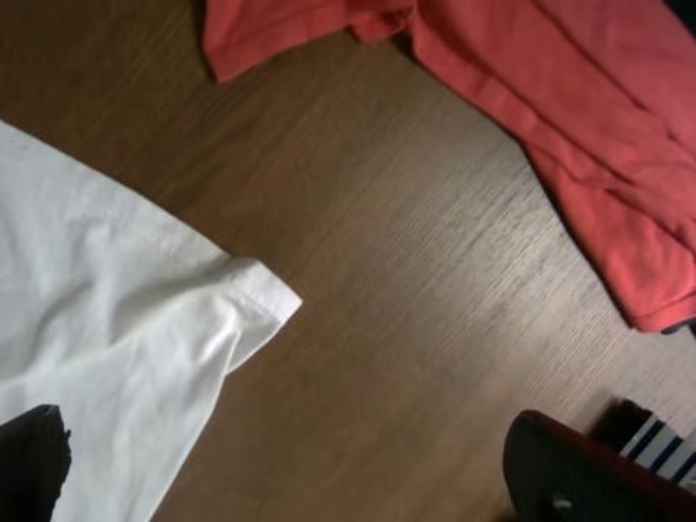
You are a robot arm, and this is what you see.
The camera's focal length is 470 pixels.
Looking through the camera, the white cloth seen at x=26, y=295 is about 27 cm away.
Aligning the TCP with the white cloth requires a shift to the left.
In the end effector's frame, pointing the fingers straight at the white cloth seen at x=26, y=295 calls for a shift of 15 cm left and 6 cm down.
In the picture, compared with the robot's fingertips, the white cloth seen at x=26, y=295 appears higher.
